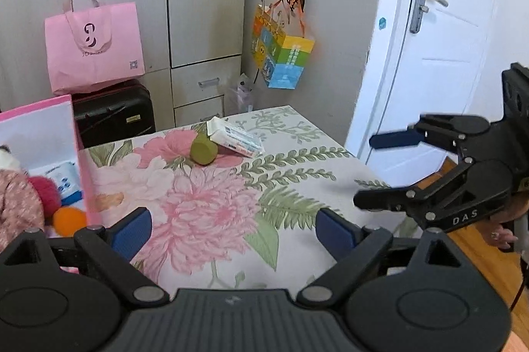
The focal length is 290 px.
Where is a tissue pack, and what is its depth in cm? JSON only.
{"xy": [235, 138], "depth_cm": 41.3}
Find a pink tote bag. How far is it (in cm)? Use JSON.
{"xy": [93, 46], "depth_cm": 79.3}
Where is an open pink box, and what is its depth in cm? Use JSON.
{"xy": [9, 115], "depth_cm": 31.5}
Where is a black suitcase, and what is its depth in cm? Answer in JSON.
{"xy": [112, 111], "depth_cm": 83.6}
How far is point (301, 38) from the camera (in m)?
0.804
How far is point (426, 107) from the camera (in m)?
0.935
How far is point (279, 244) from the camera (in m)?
0.312
